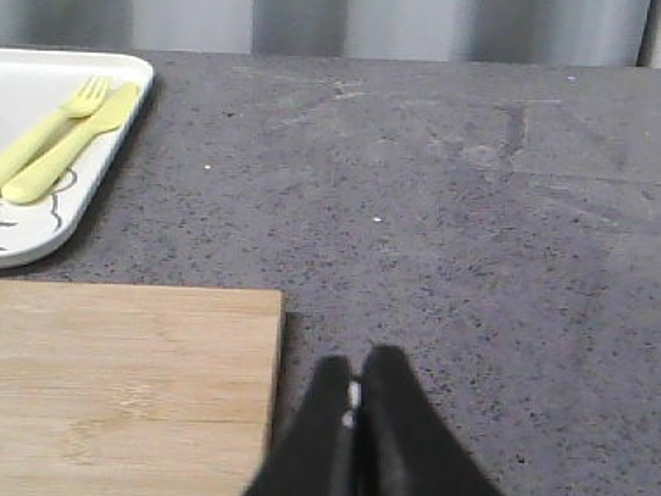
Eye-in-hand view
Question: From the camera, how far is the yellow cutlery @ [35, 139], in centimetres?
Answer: 53.2 cm

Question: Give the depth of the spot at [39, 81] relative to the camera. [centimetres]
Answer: 62.6 cm

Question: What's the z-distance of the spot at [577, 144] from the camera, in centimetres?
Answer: 58.0 cm

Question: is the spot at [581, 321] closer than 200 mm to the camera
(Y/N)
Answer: N

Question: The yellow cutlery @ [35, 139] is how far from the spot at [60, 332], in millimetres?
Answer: 195 mm

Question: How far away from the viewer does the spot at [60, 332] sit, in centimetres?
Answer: 37.9 cm

